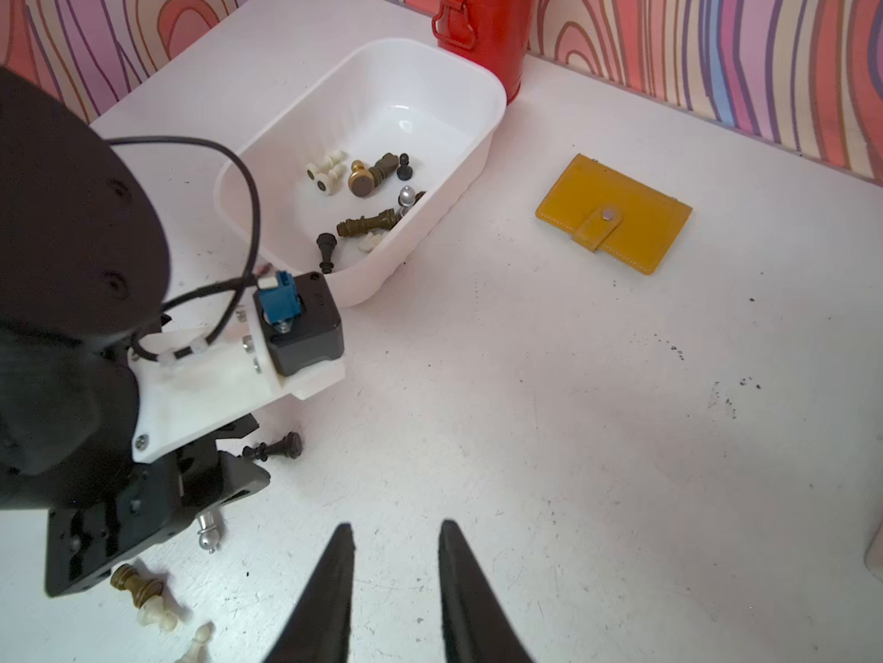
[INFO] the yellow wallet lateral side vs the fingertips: Right
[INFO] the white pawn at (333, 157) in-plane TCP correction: Left: 72 millimeters / up: 61 millimeters
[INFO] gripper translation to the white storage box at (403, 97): Right: 1 millimeter / up: 115 millimeters / forward: 407 millimeters
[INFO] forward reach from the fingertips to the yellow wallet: 261 millimeters
